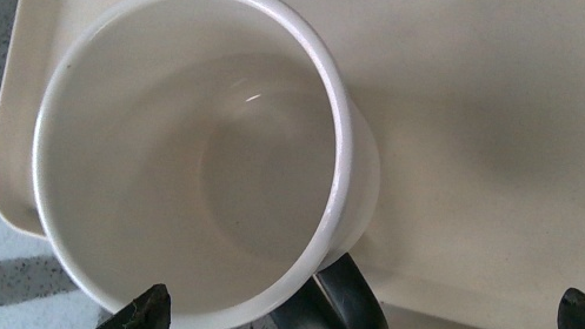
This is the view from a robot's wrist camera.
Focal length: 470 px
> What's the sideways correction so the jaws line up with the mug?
left by 0.063 m
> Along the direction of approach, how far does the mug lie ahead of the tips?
0.119 m
